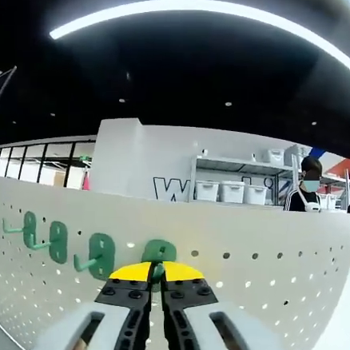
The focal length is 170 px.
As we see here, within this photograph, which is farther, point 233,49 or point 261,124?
point 261,124

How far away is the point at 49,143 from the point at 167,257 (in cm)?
466.5

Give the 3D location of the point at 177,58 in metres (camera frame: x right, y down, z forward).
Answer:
(0.079, -1.406, 1.698)

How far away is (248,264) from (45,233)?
19.7 cm

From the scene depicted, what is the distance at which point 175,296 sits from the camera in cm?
6.7

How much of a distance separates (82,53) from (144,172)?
2.059 metres

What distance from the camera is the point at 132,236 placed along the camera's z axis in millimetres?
127

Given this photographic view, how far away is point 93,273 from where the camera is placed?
12.1 centimetres

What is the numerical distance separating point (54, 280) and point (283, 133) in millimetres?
3356

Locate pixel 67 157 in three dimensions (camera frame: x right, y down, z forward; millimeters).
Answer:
(-2477, -451, 3350)

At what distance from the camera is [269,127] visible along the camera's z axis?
2540 millimetres

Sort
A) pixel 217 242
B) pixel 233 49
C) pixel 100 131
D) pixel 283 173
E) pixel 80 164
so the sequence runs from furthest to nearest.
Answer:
pixel 80 164, pixel 100 131, pixel 283 173, pixel 233 49, pixel 217 242

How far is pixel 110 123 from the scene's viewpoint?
278.4 cm

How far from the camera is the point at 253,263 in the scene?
0.116m

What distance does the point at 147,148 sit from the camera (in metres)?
2.773

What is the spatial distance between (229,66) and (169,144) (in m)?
1.575

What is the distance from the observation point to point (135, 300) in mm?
57

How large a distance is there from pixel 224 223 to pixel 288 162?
2592mm

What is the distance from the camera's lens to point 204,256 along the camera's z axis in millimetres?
121

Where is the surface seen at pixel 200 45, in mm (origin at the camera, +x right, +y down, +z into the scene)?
(333, -1446, 1481)

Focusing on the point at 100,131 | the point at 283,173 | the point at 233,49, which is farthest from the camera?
the point at 100,131

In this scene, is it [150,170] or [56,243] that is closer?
[56,243]

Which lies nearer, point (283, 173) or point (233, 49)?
point (233, 49)
